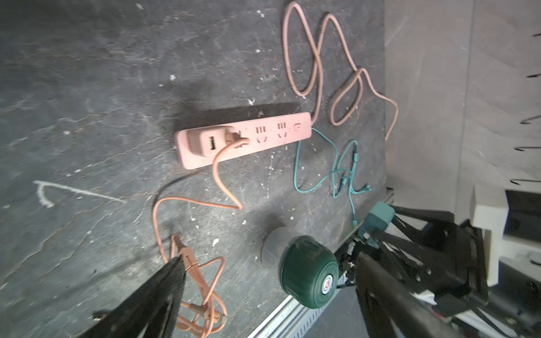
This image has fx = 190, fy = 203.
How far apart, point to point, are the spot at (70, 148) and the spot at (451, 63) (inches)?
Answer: 31.5 in
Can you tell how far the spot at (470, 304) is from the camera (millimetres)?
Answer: 190 mm
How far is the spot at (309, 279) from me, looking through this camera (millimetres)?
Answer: 259 mm
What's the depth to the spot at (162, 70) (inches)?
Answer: 8.6 in
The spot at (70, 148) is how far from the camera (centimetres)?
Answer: 17.8 cm
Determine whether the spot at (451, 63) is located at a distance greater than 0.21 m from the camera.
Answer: yes
